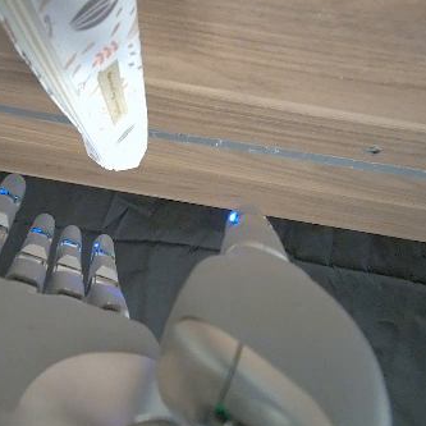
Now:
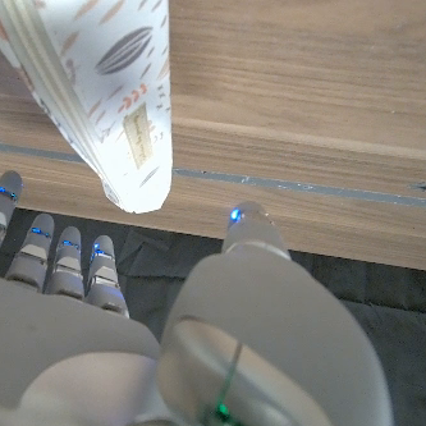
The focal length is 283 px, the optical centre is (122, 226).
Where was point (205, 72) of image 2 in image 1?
[176, 34]
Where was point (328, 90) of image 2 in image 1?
[285, 55]
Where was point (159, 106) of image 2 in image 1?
[130, 64]
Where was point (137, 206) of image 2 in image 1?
[116, 164]
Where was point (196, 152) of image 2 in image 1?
[172, 114]
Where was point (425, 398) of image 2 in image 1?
[375, 348]
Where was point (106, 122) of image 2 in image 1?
[82, 75]
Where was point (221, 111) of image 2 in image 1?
[193, 74]
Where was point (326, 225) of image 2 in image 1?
[294, 190]
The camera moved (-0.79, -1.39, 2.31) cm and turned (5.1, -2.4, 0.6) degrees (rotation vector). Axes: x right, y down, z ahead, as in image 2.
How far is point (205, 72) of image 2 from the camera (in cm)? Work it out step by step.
In image 1: (176, 34)
Lens distortion: small, but non-square pixels can throw off triangulation
Depth by eye ≈ 17.2 cm
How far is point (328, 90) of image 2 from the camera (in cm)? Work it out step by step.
In image 1: (285, 55)
Lens distortion: small, but non-square pixels can throw off triangulation
Depth by eye ≈ 17.0 cm
